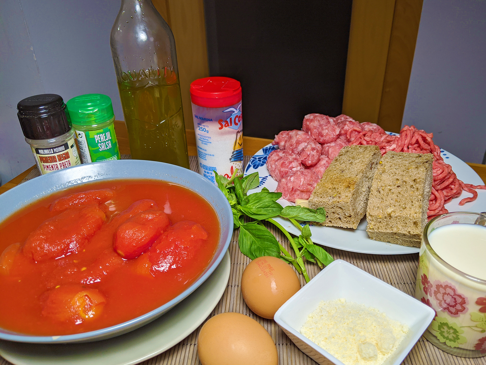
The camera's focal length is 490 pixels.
(1) how far away is the black pepper grinder jar at 48,132 from the camera in this shot
Options: 36.8cm | 53.1cm
Solution: 53.1cm
(2) is the black pepper grinder jar at 48,132 thinner than 10cm across
Options: Yes | No
Solution: Yes
(3) How about the brown egg at 268,285, does it exceed 10cm across?
Options: Yes | No
Solution: No
(4) Across, is the parsley jar at 94,127 bigger than 2cm?
Options: Yes | No
Solution: Yes
(5) Quick check: width of the slice of brown bread at 400,198?
Options: 6.1cm | 3.9cm
Solution: 6.1cm
(6) What depth does the camera see the brown egg at 268,285 at?
Options: 14.4cm | 24.8cm | 8.3cm | 42.7cm
Solution: 42.7cm
(7) Measure the salt container at 218,125 for me, longest side.
Options: 6.2cm | 8.7cm | 4.4cm | 12.3cm
Solution: 12.3cm
(8) Planning a pinch grasp on the salt container at 218,125: how wide is it?
Options: 5.5cm | 2.7cm | 3.9cm | 1.9cm
Solution: 5.5cm
